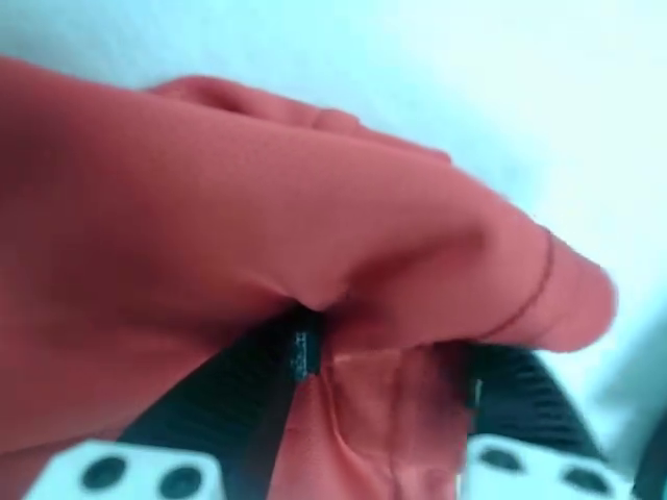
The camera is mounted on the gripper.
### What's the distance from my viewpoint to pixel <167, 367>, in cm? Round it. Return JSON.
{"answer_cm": 12}

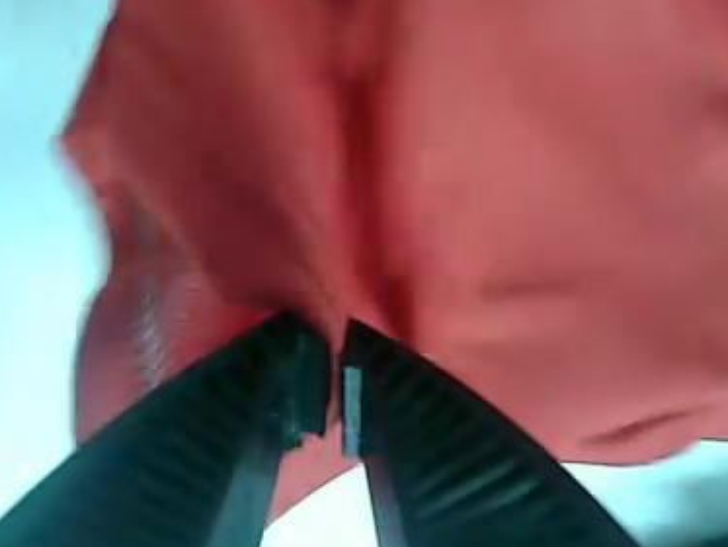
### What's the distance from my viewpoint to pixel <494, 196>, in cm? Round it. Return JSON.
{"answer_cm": 17}

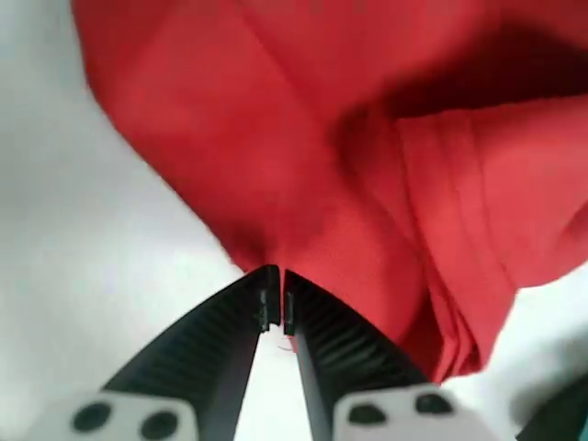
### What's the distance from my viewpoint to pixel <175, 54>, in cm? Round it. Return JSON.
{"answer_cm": 13}

